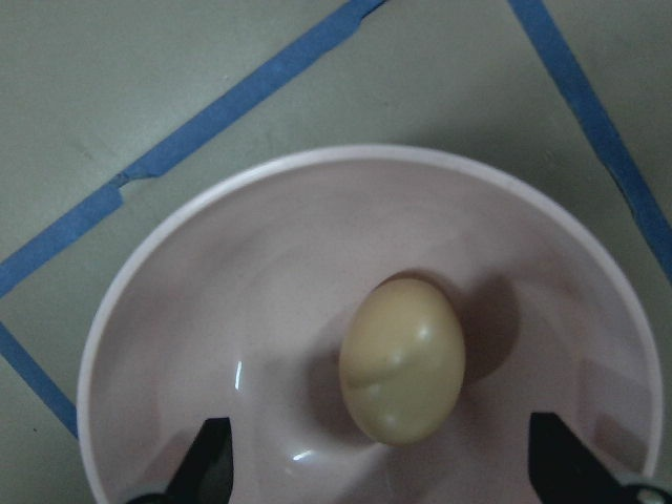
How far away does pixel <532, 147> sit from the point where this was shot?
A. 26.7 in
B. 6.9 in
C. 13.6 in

B.

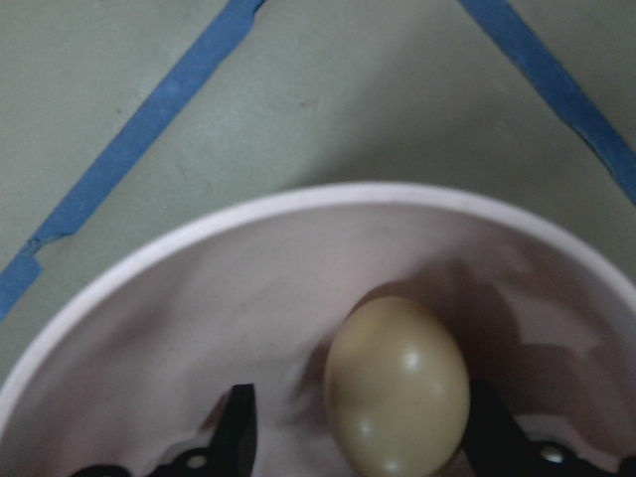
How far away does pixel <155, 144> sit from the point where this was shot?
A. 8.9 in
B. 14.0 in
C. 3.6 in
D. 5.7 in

D.

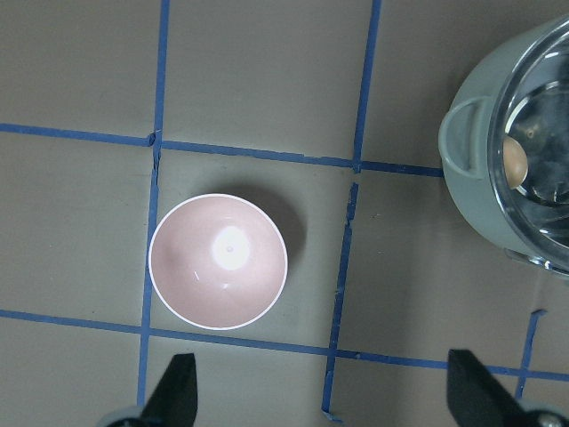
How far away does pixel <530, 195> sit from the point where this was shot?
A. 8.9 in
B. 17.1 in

B.

